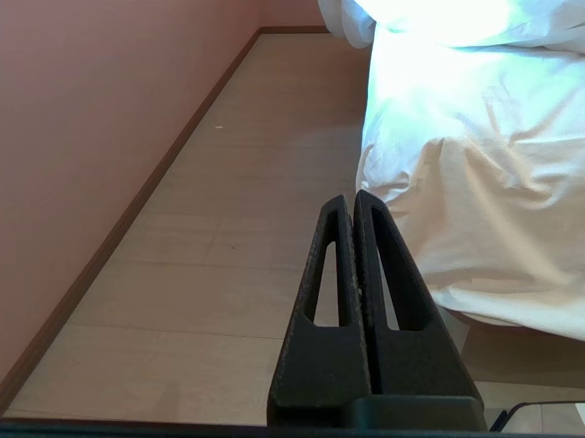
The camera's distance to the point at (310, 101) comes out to 170.2 centimeters.
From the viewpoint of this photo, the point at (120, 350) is 86.9 centimeters away.
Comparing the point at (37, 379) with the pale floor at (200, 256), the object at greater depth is the pale floor at (200, 256).
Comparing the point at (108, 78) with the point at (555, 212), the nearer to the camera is the point at (555, 212).
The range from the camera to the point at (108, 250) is 108.2 centimeters.
